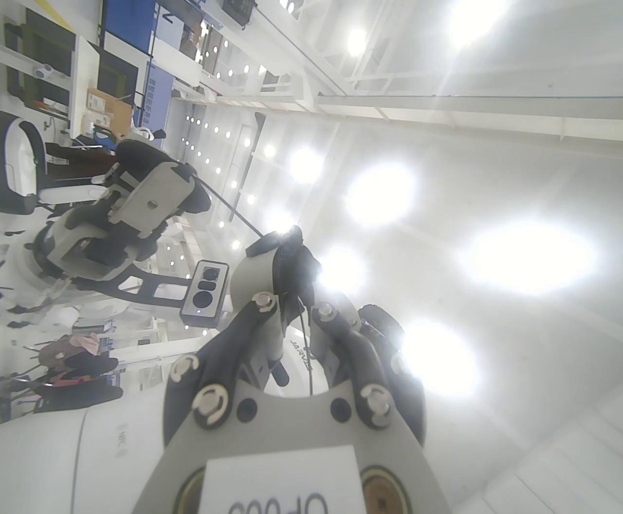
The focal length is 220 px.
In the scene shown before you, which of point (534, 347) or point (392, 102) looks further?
point (392, 102)

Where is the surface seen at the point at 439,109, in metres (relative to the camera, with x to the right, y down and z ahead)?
(1.951, -2.032, 3.020)

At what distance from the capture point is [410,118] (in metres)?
3.480

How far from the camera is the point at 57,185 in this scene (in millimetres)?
1936

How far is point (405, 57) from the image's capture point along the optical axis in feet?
11.427

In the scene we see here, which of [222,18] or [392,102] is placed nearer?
[392,102]

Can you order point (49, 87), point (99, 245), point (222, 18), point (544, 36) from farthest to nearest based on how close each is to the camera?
1. point (222, 18)
2. point (544, 36)
3. point (49, 87)
4. point (99, 245)

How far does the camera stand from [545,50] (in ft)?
7.747

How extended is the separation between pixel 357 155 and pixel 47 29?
4.044m

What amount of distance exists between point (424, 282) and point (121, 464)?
146.13 inches

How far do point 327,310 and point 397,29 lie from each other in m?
5.309

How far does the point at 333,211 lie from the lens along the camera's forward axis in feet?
14.344

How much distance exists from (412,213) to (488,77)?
183.0 centimetres

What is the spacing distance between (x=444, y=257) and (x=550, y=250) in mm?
1005

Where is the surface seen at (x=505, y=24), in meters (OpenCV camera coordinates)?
(2.488, -2.781, 2.611)

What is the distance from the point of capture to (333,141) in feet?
14.795

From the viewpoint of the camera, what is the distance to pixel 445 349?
3.147m

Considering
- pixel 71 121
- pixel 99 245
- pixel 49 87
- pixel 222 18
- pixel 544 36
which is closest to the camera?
pixel 99 245

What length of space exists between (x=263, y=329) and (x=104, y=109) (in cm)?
239.7

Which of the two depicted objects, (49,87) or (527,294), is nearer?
(49,87)

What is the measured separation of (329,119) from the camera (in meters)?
4.642

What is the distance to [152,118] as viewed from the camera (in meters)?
5.608

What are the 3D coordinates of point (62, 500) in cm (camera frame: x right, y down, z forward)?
(-24.7, 25.4, 22.5)
